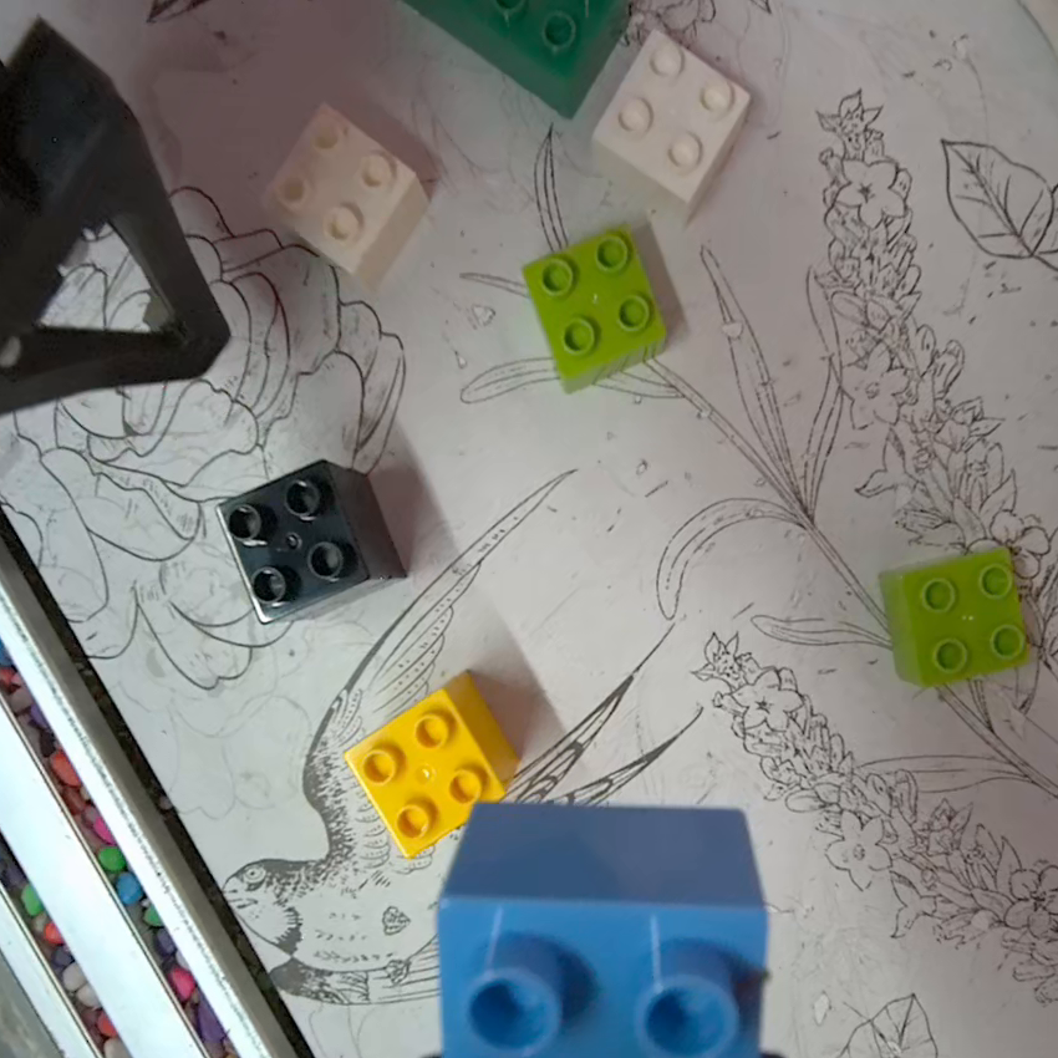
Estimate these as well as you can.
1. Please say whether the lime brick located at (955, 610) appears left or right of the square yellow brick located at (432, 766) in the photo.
right
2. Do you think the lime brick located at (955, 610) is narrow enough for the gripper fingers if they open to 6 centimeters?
yes
